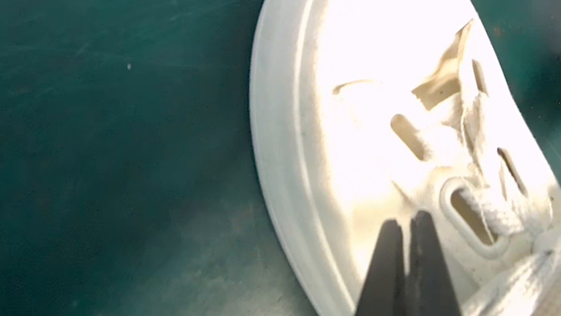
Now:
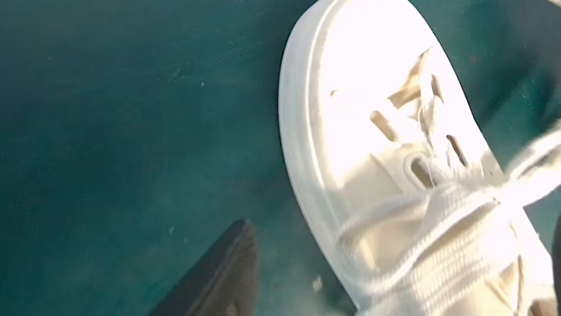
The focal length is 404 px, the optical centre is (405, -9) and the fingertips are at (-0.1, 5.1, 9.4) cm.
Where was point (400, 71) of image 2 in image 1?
[432, 56]
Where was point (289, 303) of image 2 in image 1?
out of view
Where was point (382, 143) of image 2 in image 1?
[409, 164]
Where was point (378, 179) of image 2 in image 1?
[403, 217]
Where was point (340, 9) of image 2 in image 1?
out of view
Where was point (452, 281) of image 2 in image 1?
out of view
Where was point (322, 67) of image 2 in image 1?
[320, 47]
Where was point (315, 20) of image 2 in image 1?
out of view
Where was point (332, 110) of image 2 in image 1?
[337, 115]
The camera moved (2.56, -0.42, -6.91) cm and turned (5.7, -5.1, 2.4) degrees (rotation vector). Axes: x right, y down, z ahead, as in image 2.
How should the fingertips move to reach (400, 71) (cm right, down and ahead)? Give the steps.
Same point in image 1: (432, 56)
Lens distortion: small
With the camera's turn undone = (432, 56) rotated by (-5.7, 5.1, -2.4) degrees = (473, 97)
Parallax in x = 473 - 400 = 73 px
Pixels from centre = 473 - 405 = 68 px
Depth = (focal length * move right - pixels from centre * move ahead) / parallax = (404 * 2.56 - 68 * (-6.91)) / 73 = (1034.24 - (-469.88)) / 73 = 1504.12 / 73 = 20.6 cm
Right of the camera: about -0.2 cm
Down from the camera: about 3.8 cm
Offset = (right, down, depth) - fingertips = (-0.2, 3.8, 20.6) - (-0.1, 5.1, 9.4) = (-0.1, -1.3, 11.2) cm
Would closing now pinch that exact spot? no
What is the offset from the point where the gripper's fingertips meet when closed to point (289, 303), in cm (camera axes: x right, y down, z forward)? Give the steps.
Same point in image 1: out of view, so can't triangulate
Estimated depth: about 18.9 cm
Right of the camera: about -5.4 cm
Down from the camera: about 13.6 cm
Offset = (right, down, depth) - fingertips = (-5.4, 13.6, 18.9) - (-0.1, 5.1, 9.4) = (-5.3, 8.5, 9.5) cm
Would closing now pinch that exact spot? no
